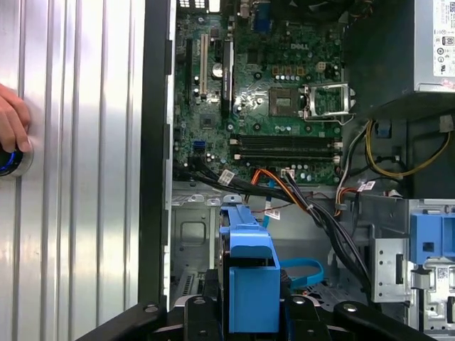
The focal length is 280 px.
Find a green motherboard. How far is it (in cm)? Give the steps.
Position in the image: (244, 134)
Opposite edges: (252, 171), (262, 27)
Size in pixels = sqrt((262 - 252)^2 + (171 - 27)^2) = 144 px
Real size: about 21.1 cm
Distance from the camera = focal length * real size / size in pixels = 280 * 21.1 / 144 = 41.0 cm
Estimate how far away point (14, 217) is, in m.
0.409
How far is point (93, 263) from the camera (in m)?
0.414
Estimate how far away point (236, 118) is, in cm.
40.8
